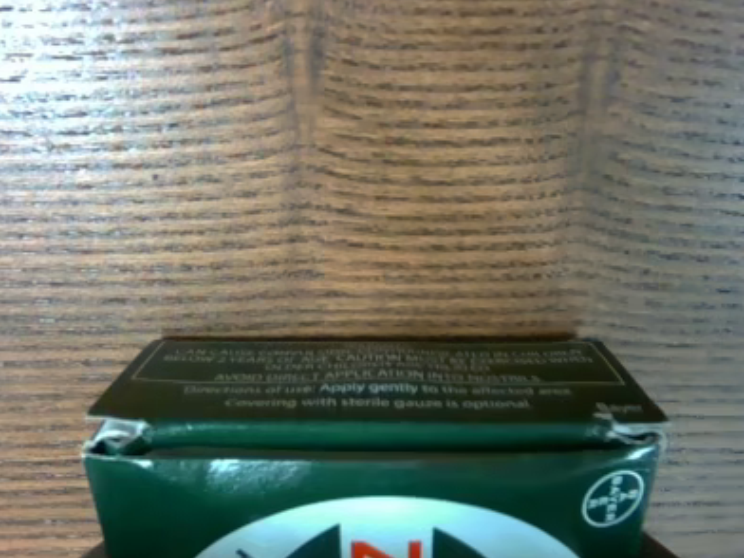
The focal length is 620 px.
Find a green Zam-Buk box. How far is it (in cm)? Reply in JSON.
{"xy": [371, 498], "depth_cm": 6.7}
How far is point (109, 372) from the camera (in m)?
0.09
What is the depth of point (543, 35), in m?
0.08
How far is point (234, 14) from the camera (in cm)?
7.4
